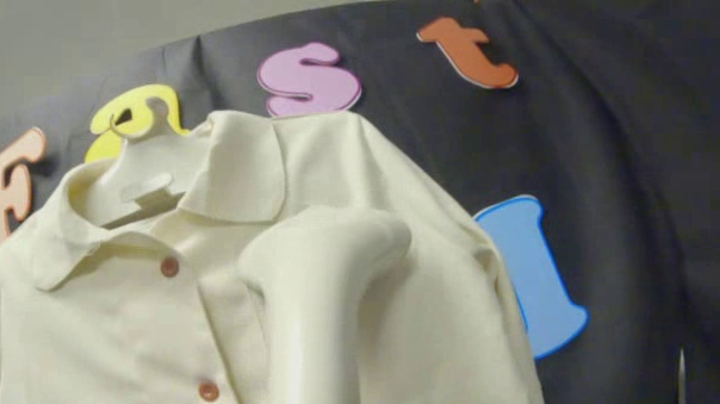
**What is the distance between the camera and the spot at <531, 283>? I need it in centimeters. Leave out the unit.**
59.9

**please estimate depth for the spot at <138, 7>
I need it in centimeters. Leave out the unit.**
164.3

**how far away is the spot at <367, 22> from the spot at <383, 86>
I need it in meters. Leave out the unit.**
0.282

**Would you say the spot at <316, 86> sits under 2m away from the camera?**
Yes.

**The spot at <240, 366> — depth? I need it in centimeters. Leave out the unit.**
21.5

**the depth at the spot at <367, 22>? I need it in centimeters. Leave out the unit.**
90.0

